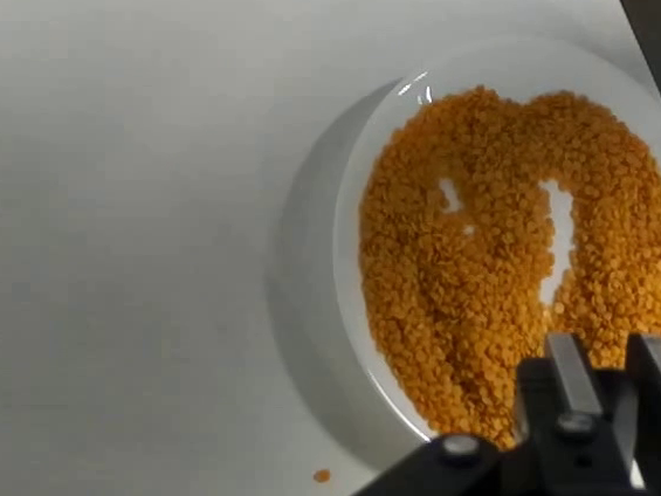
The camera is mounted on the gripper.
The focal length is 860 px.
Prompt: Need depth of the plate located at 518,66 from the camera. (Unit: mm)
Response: 342 mm

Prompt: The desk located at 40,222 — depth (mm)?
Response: 303 mm

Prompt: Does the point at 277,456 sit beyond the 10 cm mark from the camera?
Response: yep

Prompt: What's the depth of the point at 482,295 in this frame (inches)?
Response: 12.6 in

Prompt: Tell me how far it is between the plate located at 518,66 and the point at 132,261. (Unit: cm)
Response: 16.8 cm

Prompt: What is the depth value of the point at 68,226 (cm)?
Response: 30.5 cm

